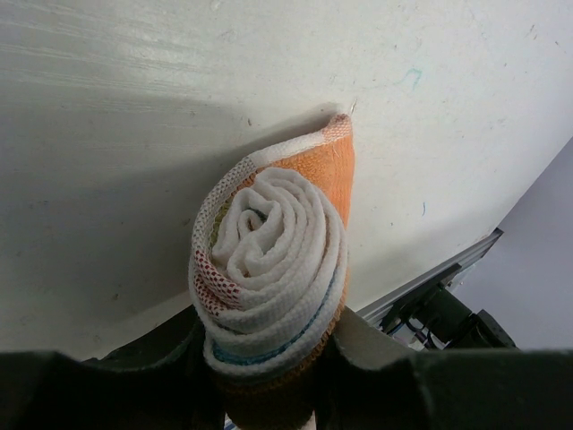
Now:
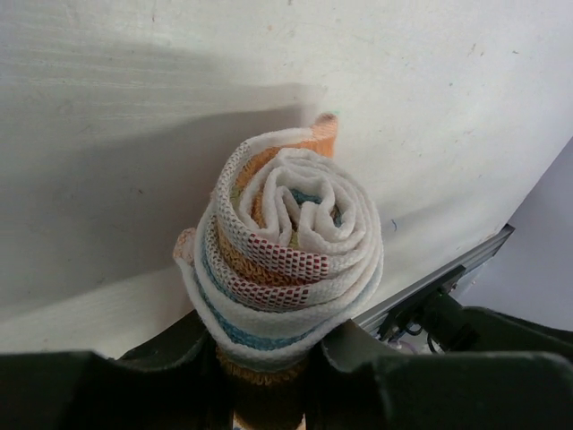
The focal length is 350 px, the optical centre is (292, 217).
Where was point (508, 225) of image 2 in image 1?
[497, 229]
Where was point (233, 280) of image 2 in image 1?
moved
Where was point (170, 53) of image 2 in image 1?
out of view
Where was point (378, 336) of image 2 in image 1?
[380, 328]
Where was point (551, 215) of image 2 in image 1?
[539, 219]
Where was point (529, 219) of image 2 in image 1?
[518, 223]
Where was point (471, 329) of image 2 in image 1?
[470, 323]
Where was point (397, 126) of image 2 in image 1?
[456, 100]
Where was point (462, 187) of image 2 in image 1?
[480, 179]
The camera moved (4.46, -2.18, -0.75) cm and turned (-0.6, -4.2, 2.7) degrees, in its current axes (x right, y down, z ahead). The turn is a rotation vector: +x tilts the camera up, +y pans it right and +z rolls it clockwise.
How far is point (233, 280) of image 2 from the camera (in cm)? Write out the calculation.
Match in image 1: it moved, so can't triangulate
Depth ~ 7.9 cm
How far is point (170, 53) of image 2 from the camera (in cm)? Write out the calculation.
Match in image 1: out of view, so can't triangulate
Depth ~ 9.7 cm
